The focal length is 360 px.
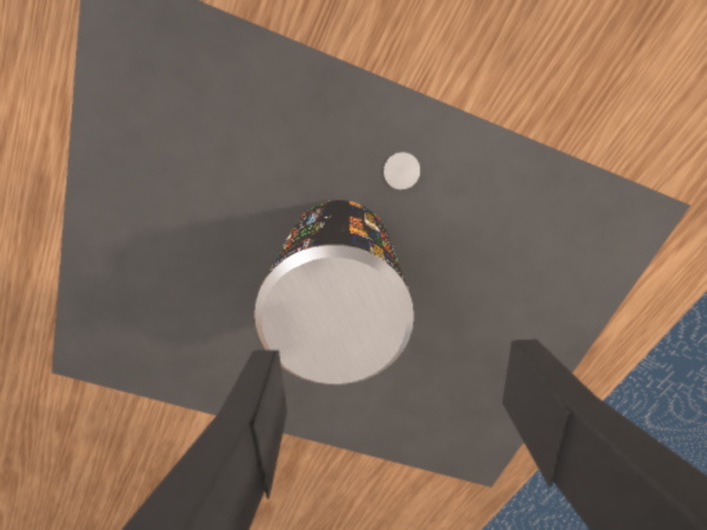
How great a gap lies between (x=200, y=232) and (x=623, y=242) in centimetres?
31.3

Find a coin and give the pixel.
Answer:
(402, 170)

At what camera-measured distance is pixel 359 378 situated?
0.174 metres

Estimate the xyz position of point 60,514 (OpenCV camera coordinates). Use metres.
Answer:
(-0.300, 0.255, 0.365)

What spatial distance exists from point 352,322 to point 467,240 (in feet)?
0.459

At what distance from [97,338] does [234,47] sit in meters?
0.247

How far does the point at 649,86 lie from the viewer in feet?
0.752

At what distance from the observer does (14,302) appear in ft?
0.914

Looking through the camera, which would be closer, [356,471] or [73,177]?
[73,177]

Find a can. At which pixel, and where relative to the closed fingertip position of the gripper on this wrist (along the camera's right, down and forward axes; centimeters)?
(336, 297), offset (-2.0, -1.8, 5.6)

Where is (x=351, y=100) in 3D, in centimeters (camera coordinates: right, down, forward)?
(-0.1, -10.6, 23.0)

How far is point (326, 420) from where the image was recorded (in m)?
0.325

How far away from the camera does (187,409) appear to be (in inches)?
12.54

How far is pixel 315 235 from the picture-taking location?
0.171 metres

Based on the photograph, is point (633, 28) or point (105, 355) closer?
point (633, 28)

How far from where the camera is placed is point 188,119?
233 mm

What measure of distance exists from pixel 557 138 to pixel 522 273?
0.098 meters

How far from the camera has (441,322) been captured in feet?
0.950

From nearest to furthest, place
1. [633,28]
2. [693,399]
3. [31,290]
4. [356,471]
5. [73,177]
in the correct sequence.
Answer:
[633,28] < [73,177] < [31,290] < [356,471] < [693,399]
